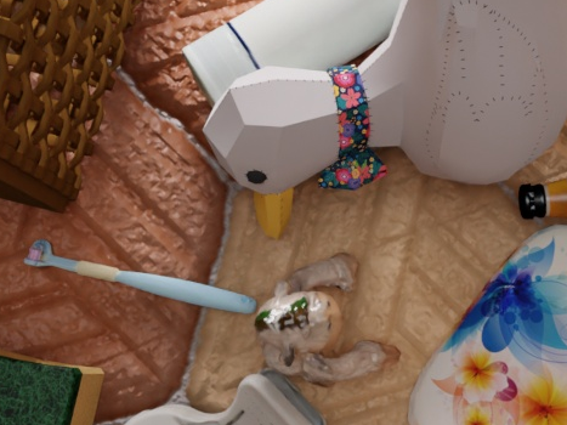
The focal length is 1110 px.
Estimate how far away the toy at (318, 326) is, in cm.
69.1
